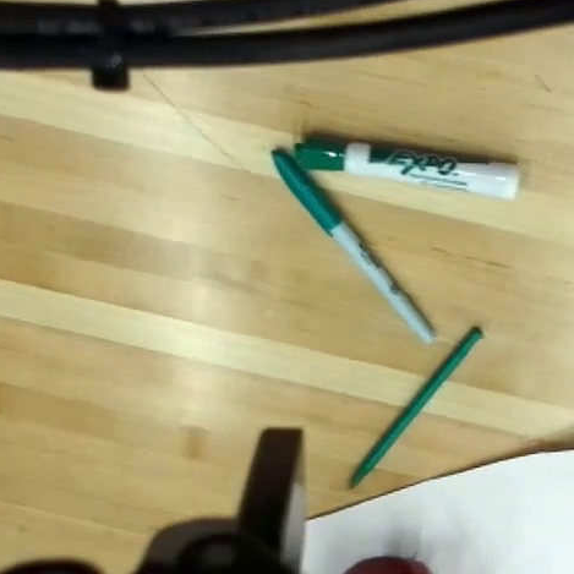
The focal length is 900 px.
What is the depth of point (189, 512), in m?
0.630
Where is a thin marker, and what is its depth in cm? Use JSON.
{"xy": [315, 201], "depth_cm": 49.2}
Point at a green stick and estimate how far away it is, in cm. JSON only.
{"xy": [471, 335], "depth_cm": 53.4}
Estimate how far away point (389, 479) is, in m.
0.601
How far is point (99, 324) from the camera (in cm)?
55.8
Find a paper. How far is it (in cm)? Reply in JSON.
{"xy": [548, 535], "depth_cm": 61.2}
